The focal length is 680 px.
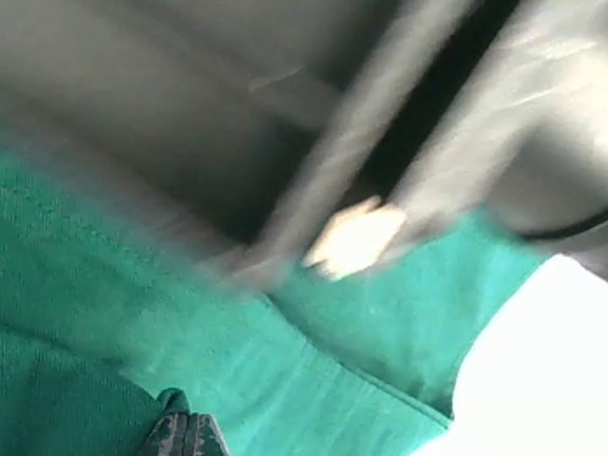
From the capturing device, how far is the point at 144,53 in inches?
3.35

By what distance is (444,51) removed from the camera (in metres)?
0.096

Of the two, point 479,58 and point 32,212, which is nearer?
point 479,58

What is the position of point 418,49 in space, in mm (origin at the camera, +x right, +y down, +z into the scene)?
(13, -21, 87)

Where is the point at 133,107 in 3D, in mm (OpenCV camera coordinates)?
(-22, -15, 86)

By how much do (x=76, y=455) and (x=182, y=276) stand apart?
53mm

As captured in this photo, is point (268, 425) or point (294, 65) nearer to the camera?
point (294, 65)

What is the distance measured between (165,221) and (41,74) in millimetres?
24

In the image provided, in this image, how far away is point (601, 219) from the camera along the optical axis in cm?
12.5

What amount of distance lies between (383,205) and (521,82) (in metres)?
0.023

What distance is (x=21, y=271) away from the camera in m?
0.146

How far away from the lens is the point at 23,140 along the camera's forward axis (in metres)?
0.083

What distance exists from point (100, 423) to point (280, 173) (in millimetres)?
93

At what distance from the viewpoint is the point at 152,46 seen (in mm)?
85

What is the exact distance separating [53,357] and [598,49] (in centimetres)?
12.1

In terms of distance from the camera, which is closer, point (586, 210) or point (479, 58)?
point (479, 58)

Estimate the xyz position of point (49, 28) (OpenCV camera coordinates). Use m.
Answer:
(-0.031, -0.024, 0.083)

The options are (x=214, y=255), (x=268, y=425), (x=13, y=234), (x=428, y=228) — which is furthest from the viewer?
(x=268, y=425)

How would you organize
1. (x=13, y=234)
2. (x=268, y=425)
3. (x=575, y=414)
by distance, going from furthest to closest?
(x=575, y=414), (x=268, y=425), (x=13, y=234)

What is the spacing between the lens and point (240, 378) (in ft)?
0.686

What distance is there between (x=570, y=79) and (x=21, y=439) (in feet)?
0.422

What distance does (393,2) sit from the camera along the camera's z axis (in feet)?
0.280

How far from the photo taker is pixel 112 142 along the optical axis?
8.6cm
